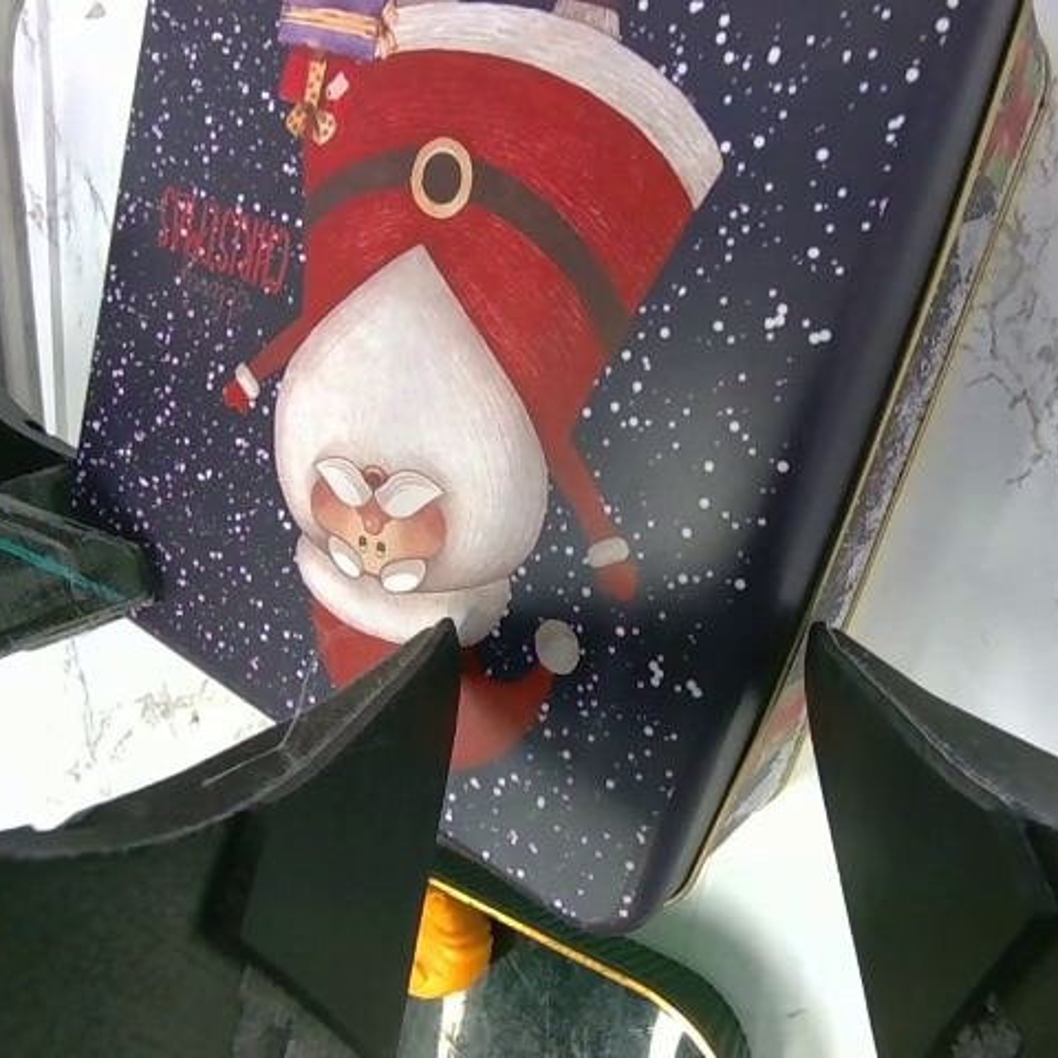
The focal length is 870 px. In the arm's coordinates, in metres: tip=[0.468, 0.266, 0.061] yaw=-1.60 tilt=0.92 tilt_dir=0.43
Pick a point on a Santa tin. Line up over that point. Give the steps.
Santa tin: at (510, 314)
Spot straight below the gripper: (630, 651)
Gap right in the image ≈ -0.014 m
Gap up in the image ≈ 0.057 m
Image right, in the arm's axes = (cos(yaw), sin(yaw)) = (cos(-1.60), sin(-1.60)) = (-0.029, -1.000)
Image up, in the arm's axes = (-sin(yaw), cos(yaw)) = (1.000, -0.029)
Move = gap right × image right + gap up × image up = -0.014 × (-0.029, -1.000) + 0.057 × (1.000, -0.029) = (0.057, 0.012) m
New position = tip + move = (0.468, 0.266) + (0.057, 0.012) = (0.525, 0.278) m
Length of the move = √(0.057² + 0.012²) = 0.058 m
Lined up already (within 0.02 m)? 0.058 ≥ 0.02, so no
